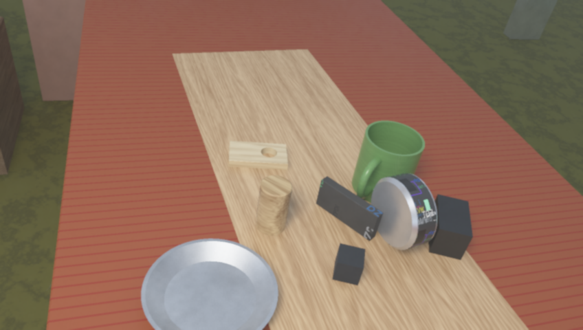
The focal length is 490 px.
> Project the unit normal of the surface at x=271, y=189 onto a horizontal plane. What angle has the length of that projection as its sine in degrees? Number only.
0
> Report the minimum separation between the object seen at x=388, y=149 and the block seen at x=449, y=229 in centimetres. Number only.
3.8
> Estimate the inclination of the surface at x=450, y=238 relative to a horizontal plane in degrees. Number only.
90
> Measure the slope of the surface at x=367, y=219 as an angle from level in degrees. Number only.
90
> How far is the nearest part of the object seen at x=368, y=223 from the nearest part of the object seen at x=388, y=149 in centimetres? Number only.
0.9
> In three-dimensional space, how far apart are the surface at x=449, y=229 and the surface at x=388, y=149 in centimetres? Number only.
15.2
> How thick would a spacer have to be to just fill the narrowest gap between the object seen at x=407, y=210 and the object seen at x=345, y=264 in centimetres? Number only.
4.7
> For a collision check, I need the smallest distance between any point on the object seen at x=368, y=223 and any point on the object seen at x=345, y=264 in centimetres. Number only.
4.2
